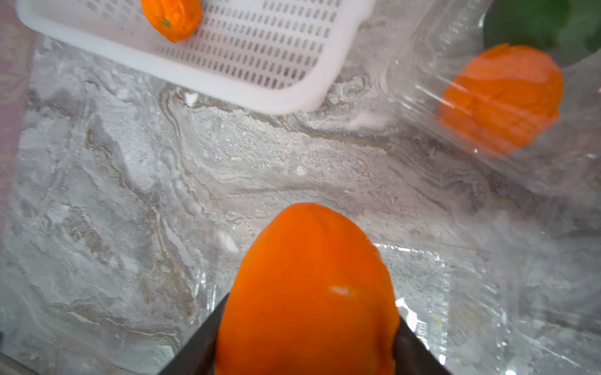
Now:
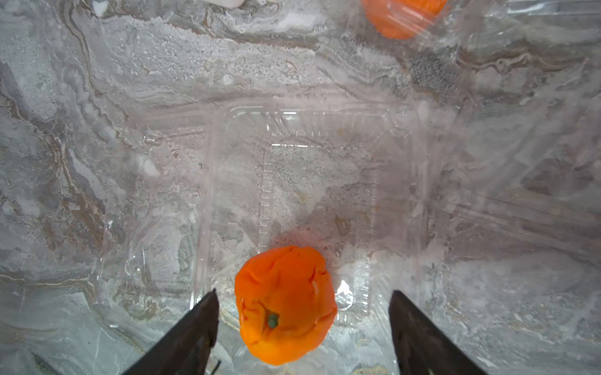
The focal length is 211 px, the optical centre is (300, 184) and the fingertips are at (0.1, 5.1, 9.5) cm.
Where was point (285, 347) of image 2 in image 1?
out of view
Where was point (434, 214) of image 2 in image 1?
[516, 329]
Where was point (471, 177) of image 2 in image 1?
[561, 297]
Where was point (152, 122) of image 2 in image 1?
[233, 203]
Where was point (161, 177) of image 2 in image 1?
[239, 253]
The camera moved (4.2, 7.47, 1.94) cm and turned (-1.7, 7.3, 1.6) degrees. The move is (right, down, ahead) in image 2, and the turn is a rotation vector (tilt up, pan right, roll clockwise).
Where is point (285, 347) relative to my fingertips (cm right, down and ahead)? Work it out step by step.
Same point in image 1: out of view, so can't triangulate
Estimated depth: about 11.8 cm
Right of the camera: about -0.8 cm
Down from the camera: about 8.5 cm
From the fingertips = (right, down, depth) - fingertips = (-0.8, 8.5, 11.8) - (0.1, 5.1, 9.5) = (-0.9, 3.4, 2.3) cm
Would the fingertips close on that exact spot? no
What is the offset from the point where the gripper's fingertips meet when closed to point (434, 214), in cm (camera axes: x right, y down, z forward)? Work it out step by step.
Same point in image 1: (516, 329)
Lens distortion: small
With the camera's turn undone = (516, 329) rotated by (1.7, -7.3, -1.6) degrees = (467, 300)
Parallax in y = 300 - 214 = 86 px
Pixels from centre = 300 - 184 = 116 px
Depth = (focal length * move down - pixels from centre * move ahead) / parallax = (211 * 7.47 - 116 * 1.94) / 86 = (1576.17 - 225.04) / 86 = 1351.13 / 86 = 15.7 cm
Right of the camera = (x - centre x) * depth / focal length = (434 - 300) * 15.7 / 211 = 10.0 cm
Down from the camera = (y - centre y) * depth / focal length = (214 - 184) * 15.7 / 211 = 2.2 cm
From the fingertips = (right, down, depth) - fingertips = (10.0, 2.2, 15.7) - (0.1, 5.1, 9.5) = (9.9, -2.9, 6.2) cm
Would the fingertips close on that exact spot? no
